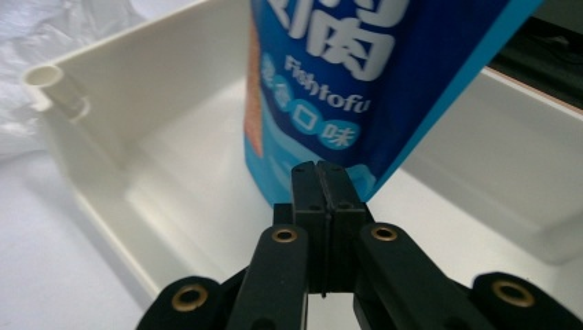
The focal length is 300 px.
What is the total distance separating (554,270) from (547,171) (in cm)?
7.2

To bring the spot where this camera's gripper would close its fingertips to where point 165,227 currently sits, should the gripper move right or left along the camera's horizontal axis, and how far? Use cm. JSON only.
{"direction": "left", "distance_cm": 9.2}

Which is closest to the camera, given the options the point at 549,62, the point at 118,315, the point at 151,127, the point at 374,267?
the point at 374,267

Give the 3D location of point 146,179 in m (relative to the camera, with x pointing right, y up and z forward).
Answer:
(-0.105, -0.011, 0.217)

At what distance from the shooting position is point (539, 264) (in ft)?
0.671

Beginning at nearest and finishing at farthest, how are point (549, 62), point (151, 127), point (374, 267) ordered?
point (374, 267)
point (151, 127)
point (549, 62)

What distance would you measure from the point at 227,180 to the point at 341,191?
0.487 feet

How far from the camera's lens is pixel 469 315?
50 millimetres

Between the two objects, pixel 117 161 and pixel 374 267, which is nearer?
pixel 374 267

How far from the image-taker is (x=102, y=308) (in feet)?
0.556

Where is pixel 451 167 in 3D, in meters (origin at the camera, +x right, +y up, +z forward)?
(0.122, -0.002, 0.227)

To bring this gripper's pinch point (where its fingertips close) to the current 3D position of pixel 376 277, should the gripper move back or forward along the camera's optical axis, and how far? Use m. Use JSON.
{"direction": "back", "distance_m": 0.049}

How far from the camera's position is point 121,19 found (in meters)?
0.223

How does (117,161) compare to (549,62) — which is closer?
(117,161)

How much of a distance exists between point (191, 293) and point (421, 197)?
0.673 ft

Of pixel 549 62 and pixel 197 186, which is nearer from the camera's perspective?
pixel 197 186

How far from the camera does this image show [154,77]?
0.211 m

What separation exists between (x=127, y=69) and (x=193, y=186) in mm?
89

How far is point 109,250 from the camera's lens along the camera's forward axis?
0.188 meters

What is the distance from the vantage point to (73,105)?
0.548 ft

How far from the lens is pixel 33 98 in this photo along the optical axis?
146 millimetres

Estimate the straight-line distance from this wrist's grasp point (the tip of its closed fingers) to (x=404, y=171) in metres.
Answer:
0.152

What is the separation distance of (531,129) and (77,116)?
0.880 feet

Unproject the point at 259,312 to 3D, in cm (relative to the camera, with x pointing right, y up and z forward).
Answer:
(-0.5, -2.6, 5.1)

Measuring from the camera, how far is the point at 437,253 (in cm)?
20.3

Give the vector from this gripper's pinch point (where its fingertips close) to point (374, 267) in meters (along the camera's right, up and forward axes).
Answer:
(0.009, -0.015, -0.049)

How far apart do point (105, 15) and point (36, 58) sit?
0.055 metres
